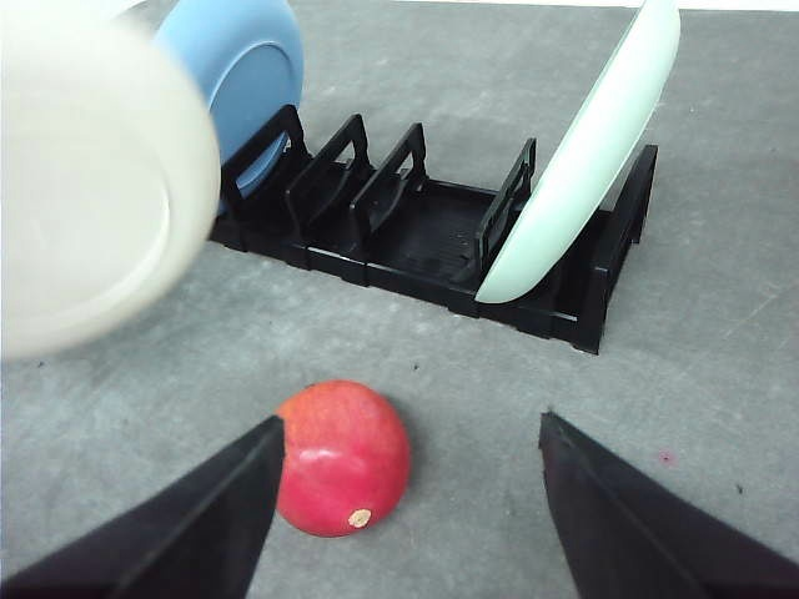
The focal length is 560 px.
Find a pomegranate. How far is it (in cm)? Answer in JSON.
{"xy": [340, 458], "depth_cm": 27.4}
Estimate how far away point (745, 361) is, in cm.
34.2
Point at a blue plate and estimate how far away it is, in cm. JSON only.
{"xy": [256, 74], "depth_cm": 41.8}
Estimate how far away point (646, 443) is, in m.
0.321
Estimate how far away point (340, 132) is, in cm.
44.6
